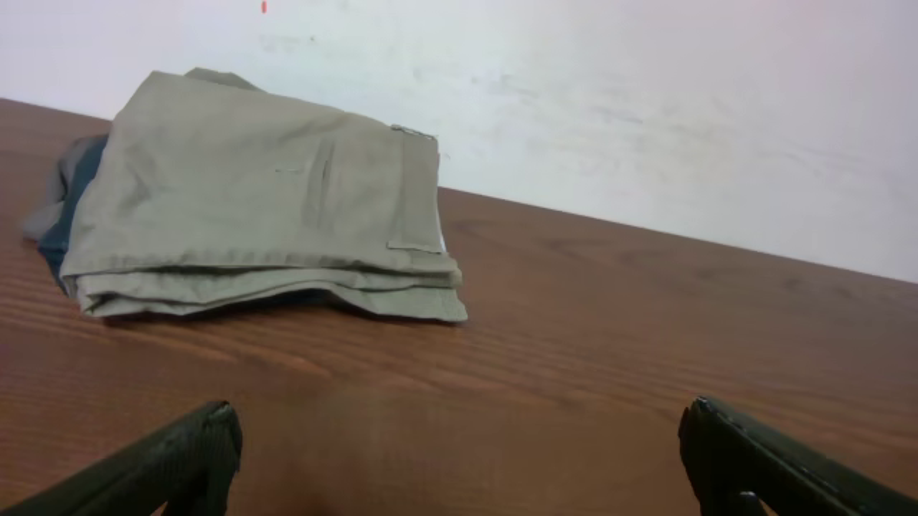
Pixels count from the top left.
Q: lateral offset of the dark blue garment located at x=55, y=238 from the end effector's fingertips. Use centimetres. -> Should be 27.8cm to the left.
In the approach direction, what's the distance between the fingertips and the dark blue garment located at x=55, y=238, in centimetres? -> Around 21.7cm to go.
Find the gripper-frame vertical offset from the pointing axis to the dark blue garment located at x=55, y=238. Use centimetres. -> Move the gripper 5.3cm down.
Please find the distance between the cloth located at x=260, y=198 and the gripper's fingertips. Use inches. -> About 11.6in from the cloth located at x=260, y=198.
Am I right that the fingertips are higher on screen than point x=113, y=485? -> Yes.
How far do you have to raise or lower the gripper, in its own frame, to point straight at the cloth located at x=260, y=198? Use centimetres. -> Go 3.7cm down.
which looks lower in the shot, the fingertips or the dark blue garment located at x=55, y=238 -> In the shot, the fingertips appear lower than the dark blue garment located at x=55, y=238.
